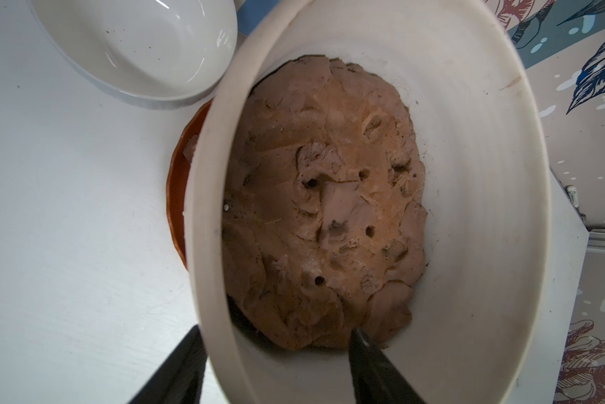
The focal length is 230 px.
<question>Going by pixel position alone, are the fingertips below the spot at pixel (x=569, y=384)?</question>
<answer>No</answer>
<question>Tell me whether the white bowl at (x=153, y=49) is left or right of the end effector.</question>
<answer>Left</answer>
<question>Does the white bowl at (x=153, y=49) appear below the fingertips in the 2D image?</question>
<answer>No</answer>
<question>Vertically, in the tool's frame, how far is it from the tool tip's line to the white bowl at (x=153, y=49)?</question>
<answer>4.2 inches up</answer>
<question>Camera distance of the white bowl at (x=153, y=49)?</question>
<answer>Approx. 7.8 inches</answer>
